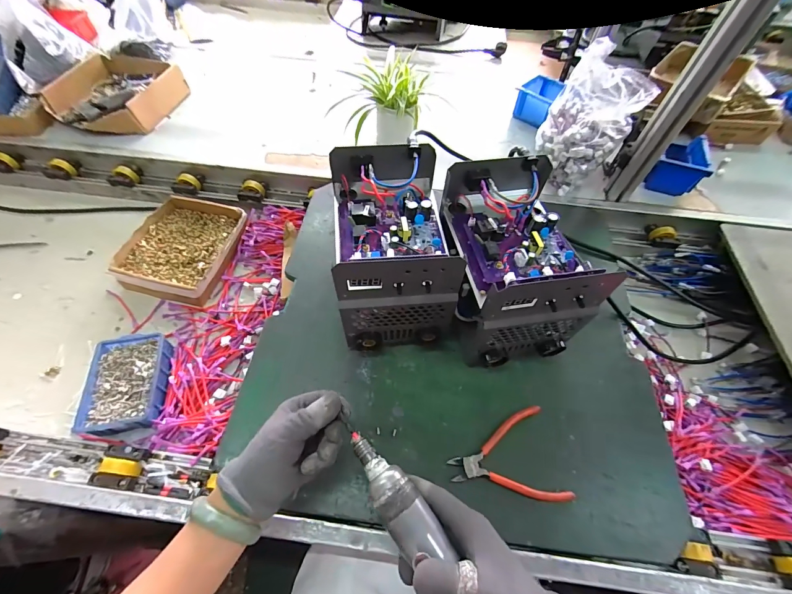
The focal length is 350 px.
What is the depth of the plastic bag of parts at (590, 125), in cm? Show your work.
Edge pixels: (640, 72), (556, 193)
Physical size across the line of sight ~ 29.4 cm
Size in pixels = sqrt((640 - 556)**2 + (193 - 72)**2) = 147 px
Depth = focal length * physical size / size in pixels = 350 * 29.4 / 147 = 70.0 cm
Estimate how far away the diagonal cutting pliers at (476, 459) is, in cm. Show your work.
Edge pixels: (446, 462), (575, 497)
Physical size across the line of sight ~ 16.8 cm
Size in pixels = sqrt((575 - 446)**2 + (497 - 462)**2) = 134 px
Depth = focal length * physical size / size in pixels = 350 * 16.8 / 134 = 43.9 cm
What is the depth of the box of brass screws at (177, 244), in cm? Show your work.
Edge pixels: (130, 235), (229, 264)
Physical size across the line of sight ~ 20.7 cm
Size in pixels = sqrt((229 - 130)**2 + (264 - 235)**2) = 103 px
Depth = focal length * physical size / size in pixels = 350 * 20.7 / 103 = 70.3 cm
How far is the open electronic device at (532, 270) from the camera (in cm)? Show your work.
Edge pixels: (514, 148), (514, 356)
Physical size across the line of sight ~ 30.1 cm
Size in pixels = 356 - 148 = 208 px
Depth = focal length * physical size / size in pixels = 350 * 30.1 / 208 = 50.6 cm
